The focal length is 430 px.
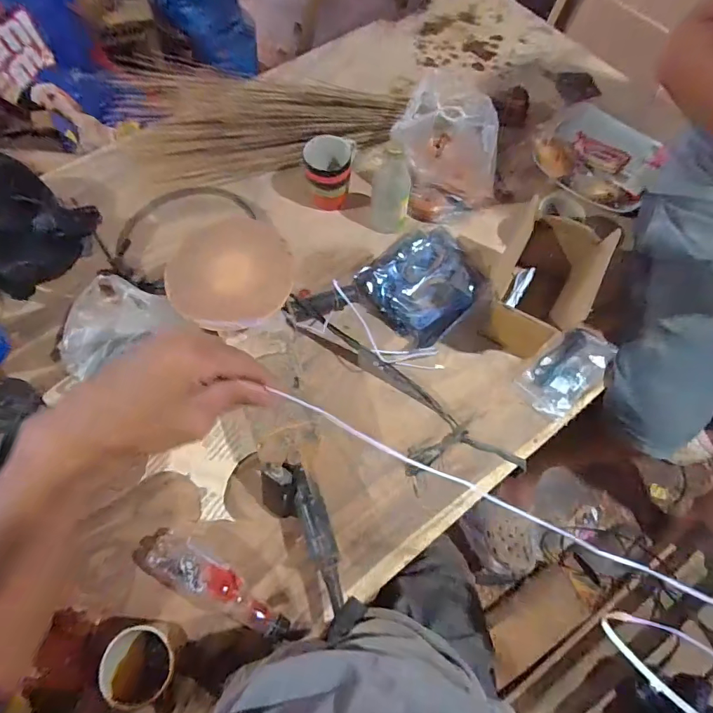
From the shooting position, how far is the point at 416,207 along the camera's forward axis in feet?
2.65

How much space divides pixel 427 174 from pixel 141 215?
54.7 centimetres

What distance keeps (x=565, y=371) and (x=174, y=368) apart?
619mm

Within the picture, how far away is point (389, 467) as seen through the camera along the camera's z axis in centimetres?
63.3

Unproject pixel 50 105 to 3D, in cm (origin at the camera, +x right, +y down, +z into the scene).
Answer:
(-105.3, -86.4, 146.9)

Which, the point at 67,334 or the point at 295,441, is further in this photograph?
the point at 67,334

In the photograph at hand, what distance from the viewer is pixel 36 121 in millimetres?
1593

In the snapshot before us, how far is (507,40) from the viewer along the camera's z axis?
1.03 metres

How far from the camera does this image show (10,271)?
2.316 ft

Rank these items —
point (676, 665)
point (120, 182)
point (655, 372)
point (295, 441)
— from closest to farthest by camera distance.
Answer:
point (295, 441), point (655, 372), point (120, 182), point (676, 665)

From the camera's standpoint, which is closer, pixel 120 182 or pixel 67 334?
pixel 67 334

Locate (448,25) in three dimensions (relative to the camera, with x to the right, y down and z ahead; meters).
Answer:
(0.224, -0.803, 1.035)

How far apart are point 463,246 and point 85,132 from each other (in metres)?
1.53

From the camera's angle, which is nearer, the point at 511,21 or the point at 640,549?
the point at 511,21

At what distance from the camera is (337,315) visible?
2.389ft

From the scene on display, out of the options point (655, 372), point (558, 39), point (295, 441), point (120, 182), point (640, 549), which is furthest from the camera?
point (640, 549)

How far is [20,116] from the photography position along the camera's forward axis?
5.208 feet

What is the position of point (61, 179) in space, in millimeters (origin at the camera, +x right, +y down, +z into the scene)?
(-570, -342, 823)

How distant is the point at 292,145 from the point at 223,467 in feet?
2.12

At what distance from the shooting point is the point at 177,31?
1.54 meters

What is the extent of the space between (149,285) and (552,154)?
81.9cm

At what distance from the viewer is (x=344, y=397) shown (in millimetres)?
692

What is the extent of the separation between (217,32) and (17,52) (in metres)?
0.63
